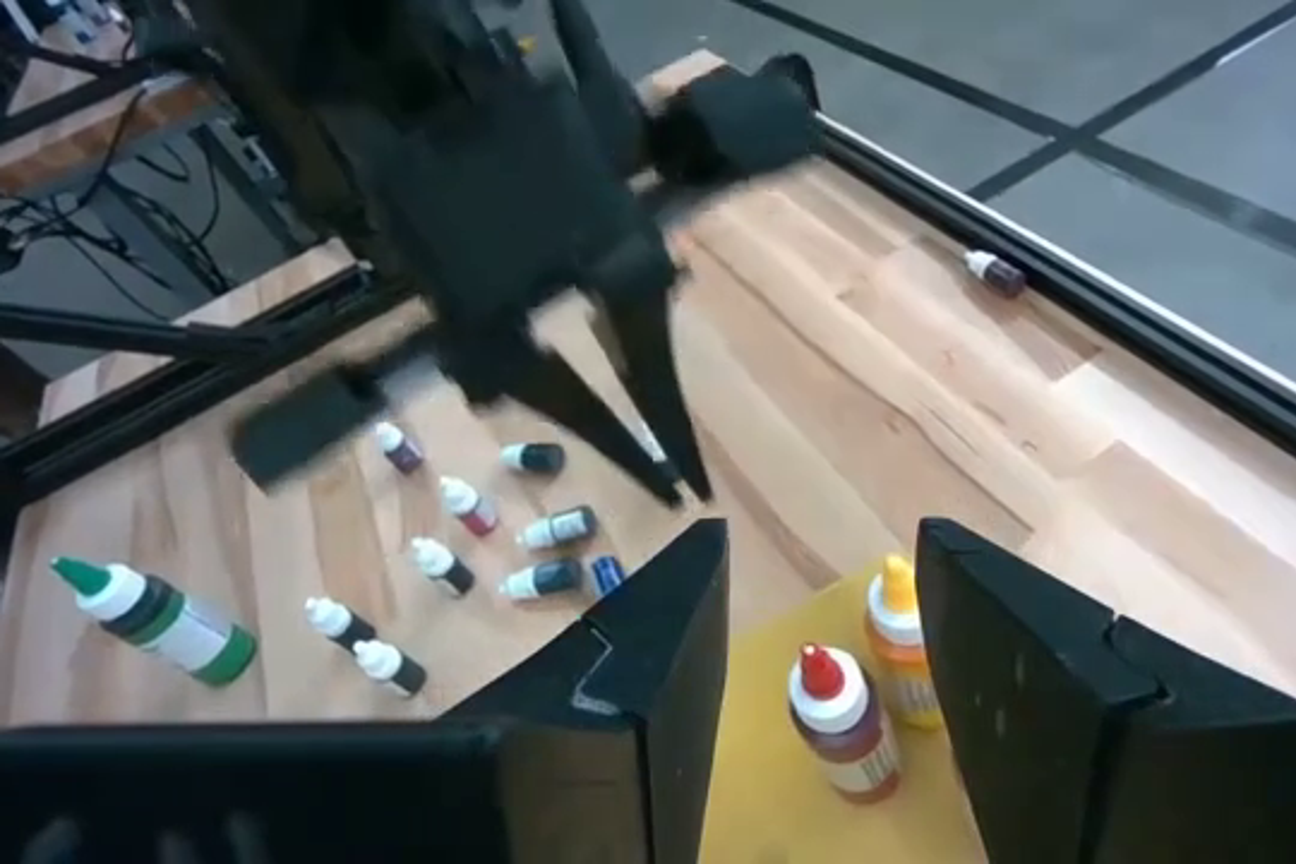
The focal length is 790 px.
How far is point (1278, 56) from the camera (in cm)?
206.2
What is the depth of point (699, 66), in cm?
85.9
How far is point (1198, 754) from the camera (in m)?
0.053
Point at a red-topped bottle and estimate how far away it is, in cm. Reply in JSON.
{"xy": [841, 718], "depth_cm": 27.3}
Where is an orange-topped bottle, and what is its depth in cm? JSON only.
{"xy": [894, 622], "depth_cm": 28.9}
